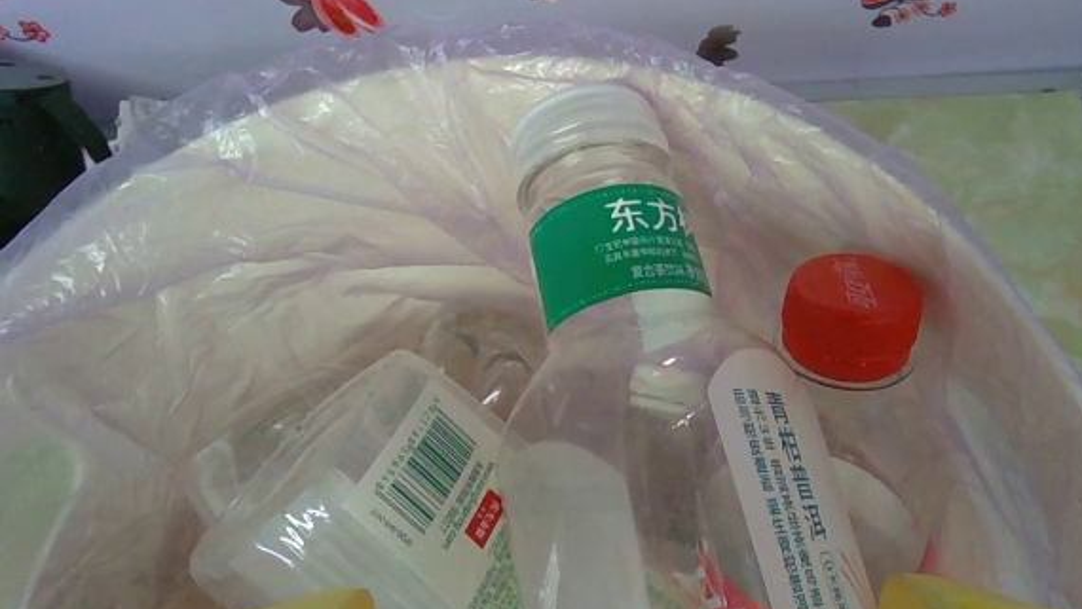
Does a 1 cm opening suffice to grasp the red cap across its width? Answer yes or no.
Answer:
no
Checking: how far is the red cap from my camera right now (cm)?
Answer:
16.0 cm
